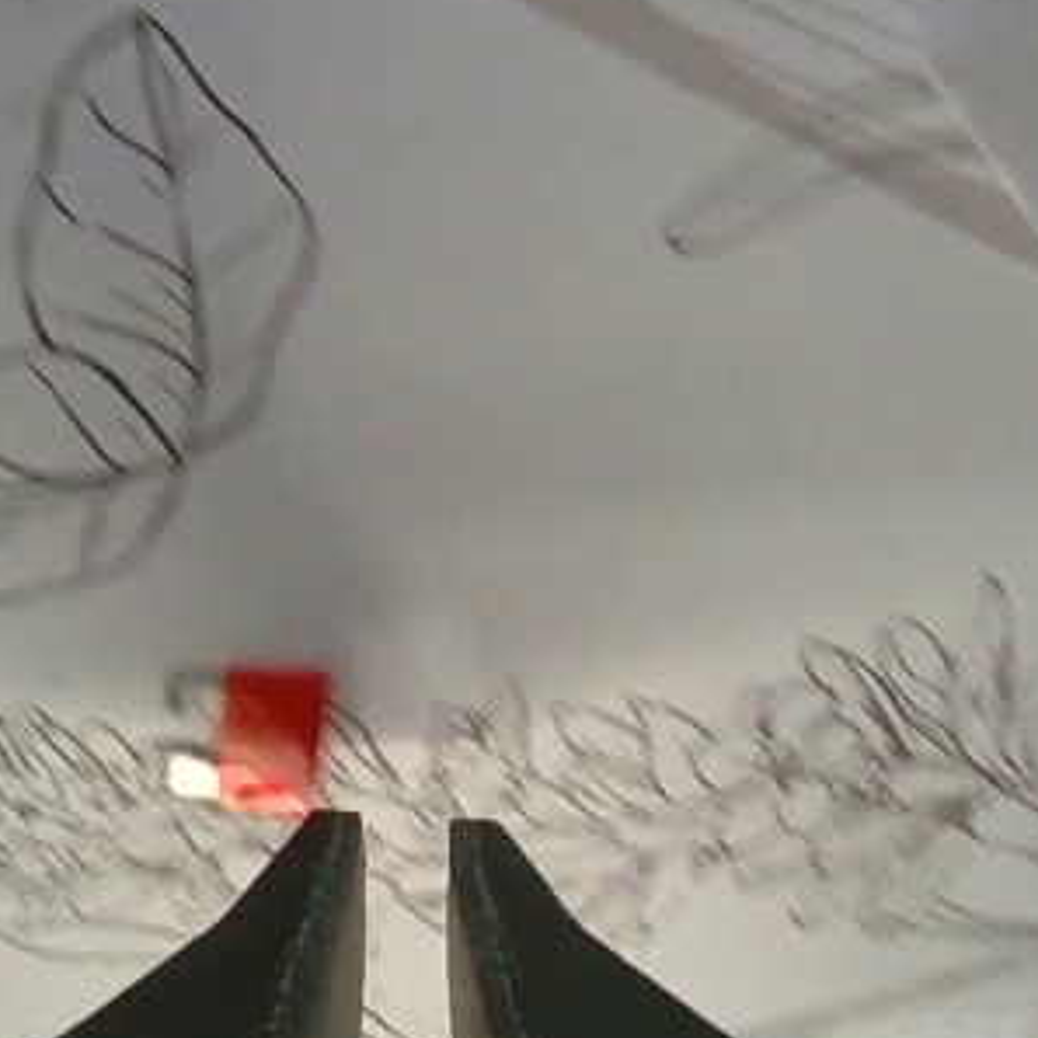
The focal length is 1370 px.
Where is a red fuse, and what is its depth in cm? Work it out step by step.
Location: (269, 705)
Edge pixels: (217, 734), (317, 745)
Span in the image = sqrt((317 - 217)^2 + (745 - 734)^2) = 101 px
True span: about 1.2 cm
Depth = focal length * true span / span in the image = 1370 * 1.2 / 101 = 16.3 cm
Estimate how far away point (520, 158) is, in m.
0.14
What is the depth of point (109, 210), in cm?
13.4
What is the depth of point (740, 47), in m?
0.13
